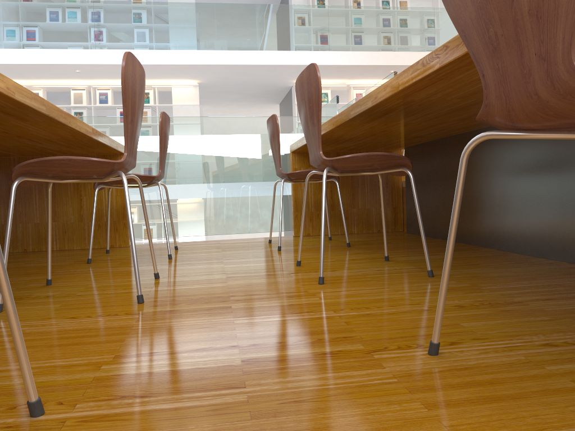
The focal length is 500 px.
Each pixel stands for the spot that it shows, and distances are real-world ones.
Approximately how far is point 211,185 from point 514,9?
2.71m

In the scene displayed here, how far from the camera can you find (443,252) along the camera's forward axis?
2212mm

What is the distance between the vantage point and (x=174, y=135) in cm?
315

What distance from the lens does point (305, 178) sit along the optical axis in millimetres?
2608

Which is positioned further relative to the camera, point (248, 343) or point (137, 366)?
point (248, 343)

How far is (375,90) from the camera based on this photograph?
1.58 meters

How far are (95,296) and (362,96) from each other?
3.24 metres

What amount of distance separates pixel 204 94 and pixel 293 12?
2.76 metres

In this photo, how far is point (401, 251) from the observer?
2.31m

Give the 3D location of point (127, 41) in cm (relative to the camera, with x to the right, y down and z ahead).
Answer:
(-245, -267, 762)

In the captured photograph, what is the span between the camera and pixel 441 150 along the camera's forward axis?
8.94 ft

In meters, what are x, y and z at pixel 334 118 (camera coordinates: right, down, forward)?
(0.20, -0.41, 2.11)

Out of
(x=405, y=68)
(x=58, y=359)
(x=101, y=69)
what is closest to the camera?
(x=58, y=359)

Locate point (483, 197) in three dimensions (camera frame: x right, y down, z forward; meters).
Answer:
(0.91, -0.08, 2.32)

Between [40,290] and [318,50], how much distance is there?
23.7 feet

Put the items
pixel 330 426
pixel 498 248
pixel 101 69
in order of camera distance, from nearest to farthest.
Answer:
1. pixel 330 426
2. pixel 498 248
3. pixel 101 69

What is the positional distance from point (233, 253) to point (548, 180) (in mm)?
1401

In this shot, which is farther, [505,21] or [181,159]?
[181,159]

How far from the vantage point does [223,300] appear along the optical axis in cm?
135

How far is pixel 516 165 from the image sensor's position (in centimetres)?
206

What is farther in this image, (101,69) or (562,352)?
(101,69)

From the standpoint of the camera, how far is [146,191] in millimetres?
3123

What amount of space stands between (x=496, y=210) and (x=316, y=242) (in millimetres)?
1022
